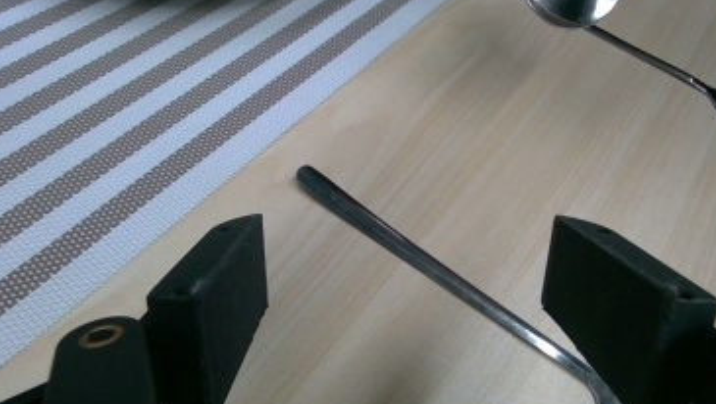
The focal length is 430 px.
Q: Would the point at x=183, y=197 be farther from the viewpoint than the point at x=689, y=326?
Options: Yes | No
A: Yes
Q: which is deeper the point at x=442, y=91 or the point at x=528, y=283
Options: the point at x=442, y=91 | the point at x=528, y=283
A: the point at x=442, y=91
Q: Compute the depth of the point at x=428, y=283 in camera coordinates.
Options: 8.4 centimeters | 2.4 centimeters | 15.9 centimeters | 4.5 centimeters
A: 15.9 centimeters
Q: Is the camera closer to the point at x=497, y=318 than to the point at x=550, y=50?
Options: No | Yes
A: Yes
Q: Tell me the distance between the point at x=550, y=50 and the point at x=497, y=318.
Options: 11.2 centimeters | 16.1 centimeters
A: 16.1 centimeters
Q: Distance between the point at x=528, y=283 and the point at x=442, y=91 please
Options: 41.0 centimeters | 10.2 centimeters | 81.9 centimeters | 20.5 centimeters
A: 10.2 centimeters
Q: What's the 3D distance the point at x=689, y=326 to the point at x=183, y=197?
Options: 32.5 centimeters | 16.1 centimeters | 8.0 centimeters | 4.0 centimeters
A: 16.1 centimeters
